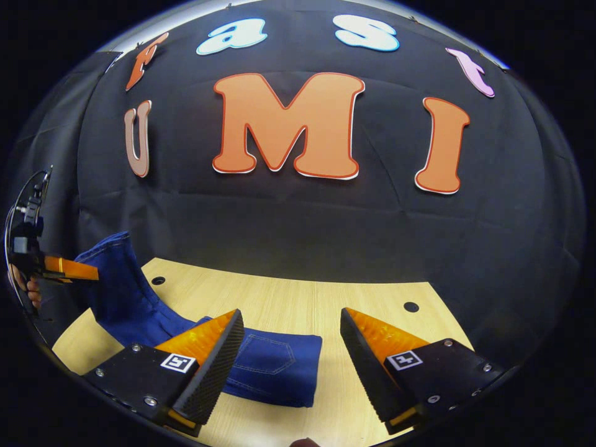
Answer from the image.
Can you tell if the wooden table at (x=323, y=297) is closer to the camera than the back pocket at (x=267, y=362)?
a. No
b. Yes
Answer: a
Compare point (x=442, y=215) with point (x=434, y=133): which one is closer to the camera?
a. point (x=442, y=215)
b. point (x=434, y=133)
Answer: b
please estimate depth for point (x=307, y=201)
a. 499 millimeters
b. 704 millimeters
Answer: a
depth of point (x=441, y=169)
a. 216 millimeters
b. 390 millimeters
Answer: b
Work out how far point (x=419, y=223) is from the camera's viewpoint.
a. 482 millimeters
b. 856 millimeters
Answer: a
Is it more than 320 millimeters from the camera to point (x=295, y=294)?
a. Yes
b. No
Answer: a
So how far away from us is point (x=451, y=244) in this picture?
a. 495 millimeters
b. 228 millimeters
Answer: a
